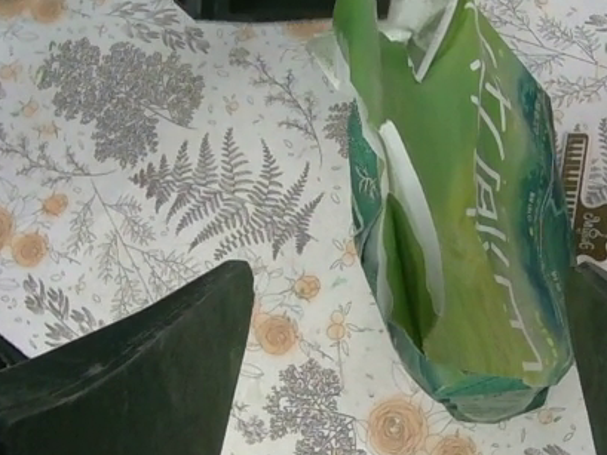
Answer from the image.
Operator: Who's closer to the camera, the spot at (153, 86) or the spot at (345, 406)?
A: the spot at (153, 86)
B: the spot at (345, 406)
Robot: B
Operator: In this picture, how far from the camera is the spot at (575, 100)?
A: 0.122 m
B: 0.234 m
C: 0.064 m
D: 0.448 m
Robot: D
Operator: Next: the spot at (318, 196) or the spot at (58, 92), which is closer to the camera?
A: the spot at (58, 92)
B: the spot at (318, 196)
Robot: B
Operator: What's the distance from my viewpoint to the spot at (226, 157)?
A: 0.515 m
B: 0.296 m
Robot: A
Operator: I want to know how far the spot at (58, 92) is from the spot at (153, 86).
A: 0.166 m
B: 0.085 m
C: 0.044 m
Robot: B
